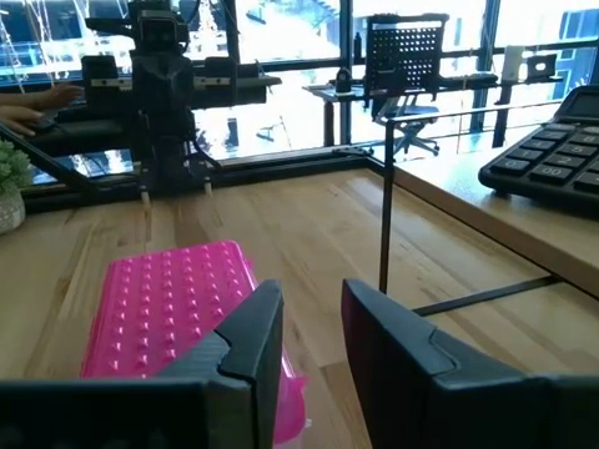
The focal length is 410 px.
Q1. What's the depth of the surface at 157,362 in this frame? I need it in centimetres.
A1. I'd say 23.7 centimetres.

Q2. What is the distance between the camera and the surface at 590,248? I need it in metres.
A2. The depth is 0.180 metres.

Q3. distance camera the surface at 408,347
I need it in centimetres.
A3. About 6.9 centimetres.

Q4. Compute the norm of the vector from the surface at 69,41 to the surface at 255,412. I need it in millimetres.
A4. About 3631 millimetres.

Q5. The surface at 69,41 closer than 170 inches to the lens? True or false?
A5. true

